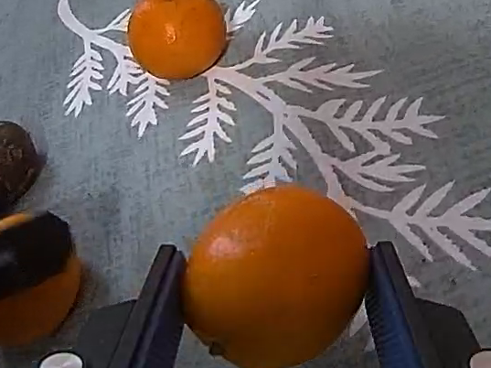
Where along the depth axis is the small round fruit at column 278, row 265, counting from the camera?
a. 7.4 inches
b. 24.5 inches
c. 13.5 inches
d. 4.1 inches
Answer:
d
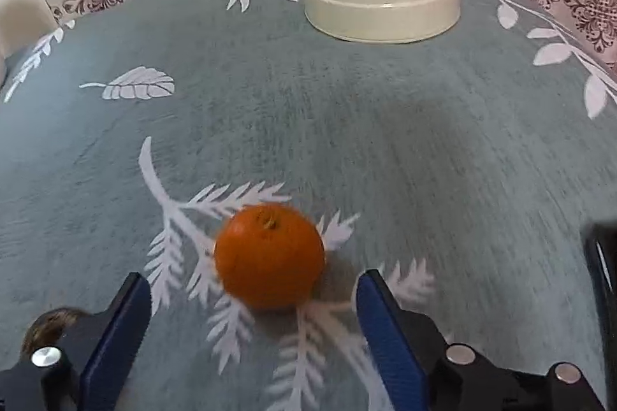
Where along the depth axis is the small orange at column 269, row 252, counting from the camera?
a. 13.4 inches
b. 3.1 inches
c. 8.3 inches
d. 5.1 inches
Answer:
d
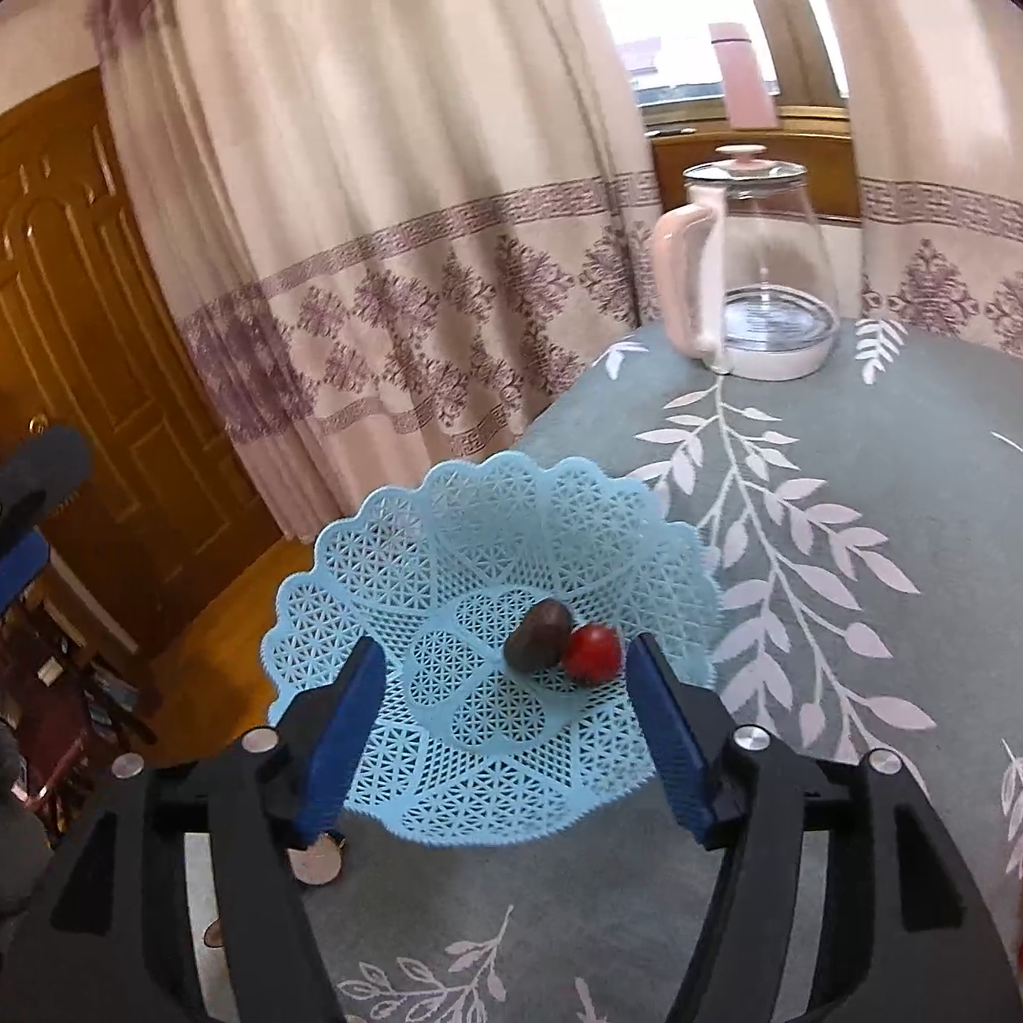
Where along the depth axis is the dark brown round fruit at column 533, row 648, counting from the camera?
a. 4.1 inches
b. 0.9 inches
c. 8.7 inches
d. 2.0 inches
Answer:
c
